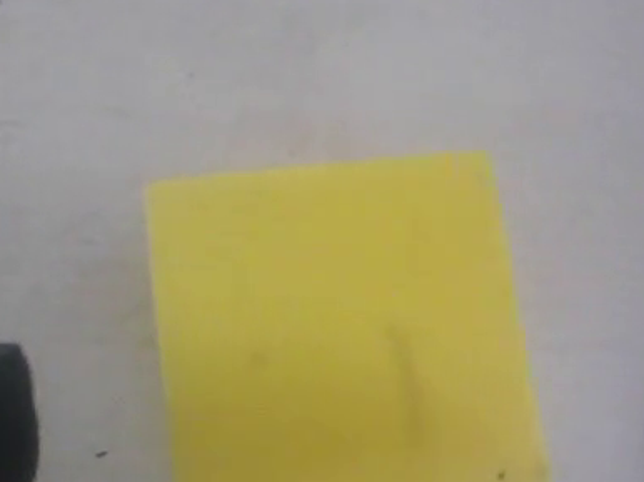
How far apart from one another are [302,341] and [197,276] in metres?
0.020

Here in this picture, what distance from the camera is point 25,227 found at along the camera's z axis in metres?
0.188

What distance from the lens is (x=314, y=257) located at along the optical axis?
138mm

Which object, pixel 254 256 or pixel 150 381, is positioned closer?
pixel 254 256

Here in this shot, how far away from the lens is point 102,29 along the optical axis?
20.0 centimetres

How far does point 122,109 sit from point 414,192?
0.086 meters

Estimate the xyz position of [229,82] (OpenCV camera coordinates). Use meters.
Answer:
(-0.022, -0.038, 0.200)

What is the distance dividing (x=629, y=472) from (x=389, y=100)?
106 millimetres

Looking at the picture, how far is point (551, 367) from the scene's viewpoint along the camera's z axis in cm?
19.4

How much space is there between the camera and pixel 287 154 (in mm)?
198

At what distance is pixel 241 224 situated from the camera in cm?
13.8

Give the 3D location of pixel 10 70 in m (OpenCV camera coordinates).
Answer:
(-0.072, -0.040, 0.196)

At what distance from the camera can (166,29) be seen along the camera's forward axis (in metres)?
0.202

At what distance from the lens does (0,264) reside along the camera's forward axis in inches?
7.33

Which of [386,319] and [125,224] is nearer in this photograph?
[386,319]

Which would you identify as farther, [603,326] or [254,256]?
[603,326]

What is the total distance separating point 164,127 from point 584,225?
0.346ft

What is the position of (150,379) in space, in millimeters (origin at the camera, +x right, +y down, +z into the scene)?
(-38, 30, 184)

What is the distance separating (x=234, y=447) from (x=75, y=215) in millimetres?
82

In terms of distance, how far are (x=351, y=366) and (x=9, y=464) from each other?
5.2cm

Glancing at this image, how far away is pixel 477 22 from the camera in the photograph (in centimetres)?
21.1
